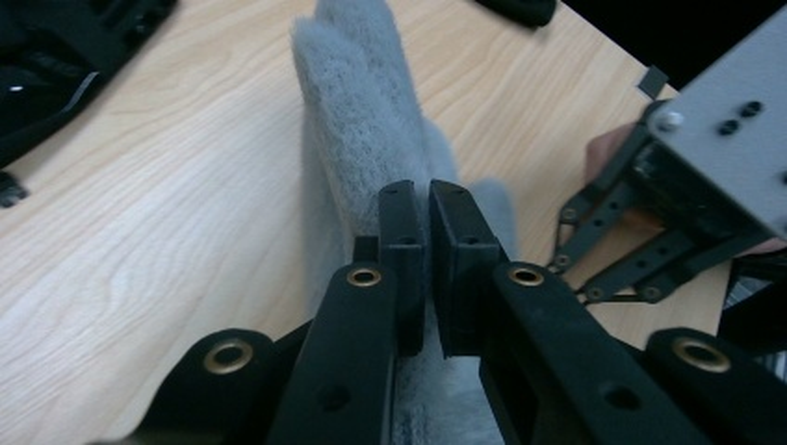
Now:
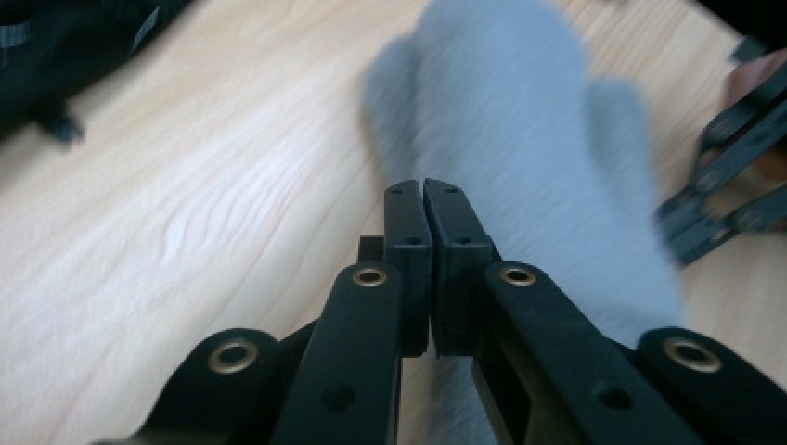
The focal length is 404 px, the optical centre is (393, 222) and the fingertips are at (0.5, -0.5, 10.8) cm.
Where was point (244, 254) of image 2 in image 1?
[187, 299]
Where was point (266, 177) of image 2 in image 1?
[204, 228]
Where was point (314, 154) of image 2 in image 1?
[249, 204]
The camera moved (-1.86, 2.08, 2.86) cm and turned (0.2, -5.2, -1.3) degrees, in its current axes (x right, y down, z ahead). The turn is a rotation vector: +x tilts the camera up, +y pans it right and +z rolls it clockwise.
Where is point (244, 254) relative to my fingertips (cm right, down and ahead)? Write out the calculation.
In image 1: (187, 299)
Lens distortion: small
With the camera's turn undone = (187, 299) rotated by (-0.2, 5.2, 1.3) degrees = (230, 293)
Parallax in y = 293 - 254 = 39 px
Pixels from centre = 293 - 222 = 71 px
Depth = (focal length * move down - pixels from centre * move ahead) / parallax = (404 * 2.08 - 71 * 2.86) / 39 = (840.32 - 203.06) / 39 = 637.26 / 39 = 16.3 cm
Right of the camera = (x - centre x) * depth / focal length = (244 - 393) * 16.3 / 404 = -6.0 cm
Down from the camera = (y - centre y) * depth / focal length = (254 - 222) * 16.3 / 404 = 1.3 cm
Offset = (right, down, depth) - fingertips = (-6.0, 1.3, 16.3) - (0.5, -0.5, 10.8) = (-6.5, 1.8, 5.5) cm
Between the fingers? no
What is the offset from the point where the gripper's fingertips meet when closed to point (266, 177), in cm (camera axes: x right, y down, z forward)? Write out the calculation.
In image 1: (204, 228)
Lens distortion: small
With the camera's turn undone = (204, 228) rotated by (-0.2, 5.2, 1.3) degrees = (247, 225)
Parallax in y = 225 - 177 = 48 px
Pixels from centre = 225 - 222 = 3 px
Depth = (focal length * move down - pixels from centre * move ahead) / parallax = (404 * 2.08 - 3 * 2.86) / 48 = (840.32 - 8.58) / 48 = 831.74 / 48 = 17.3 cm
Right of the camera = (x - centre x) * depth / focal length = (266 - 393) * 17.3 / 404 = -5.4 cm
Down from the camera = (y - centre y) * depth / focal length = (177 - 222) * 17.3 / 404 = -1.9 cm
Offset = (right, down, depth) - fingertips = (-5.4, -1.9, 17.3) - (0.5, -0.5, 10.8) = (-5.9, -1.4, 6.5) cm
Between the fingers? no
